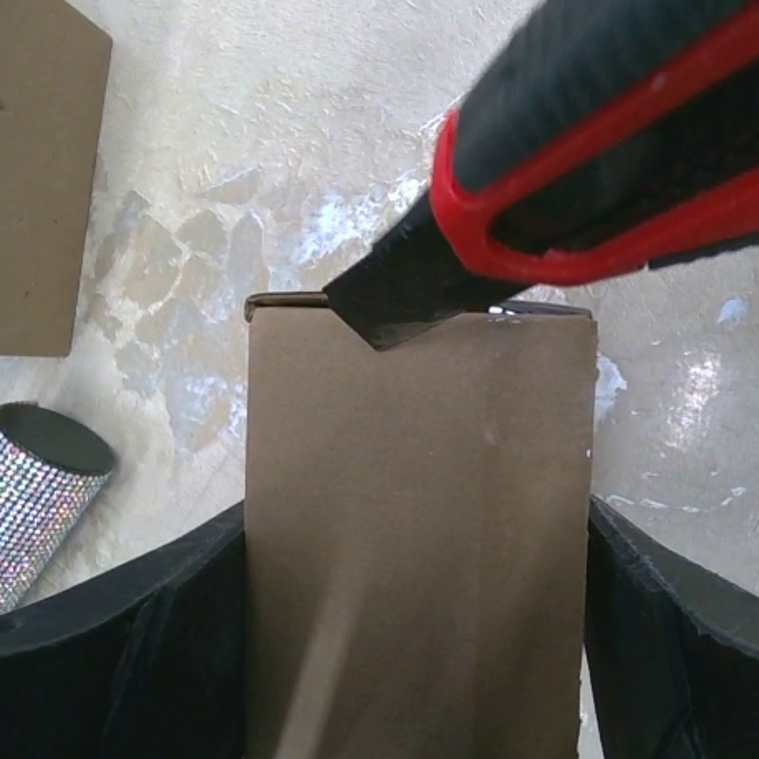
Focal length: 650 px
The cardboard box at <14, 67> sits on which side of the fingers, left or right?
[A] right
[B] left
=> [B] left
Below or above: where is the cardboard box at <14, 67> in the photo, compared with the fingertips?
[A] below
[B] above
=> [B] above
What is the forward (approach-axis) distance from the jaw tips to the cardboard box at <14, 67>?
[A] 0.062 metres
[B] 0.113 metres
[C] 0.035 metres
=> [B] 0.113 metres
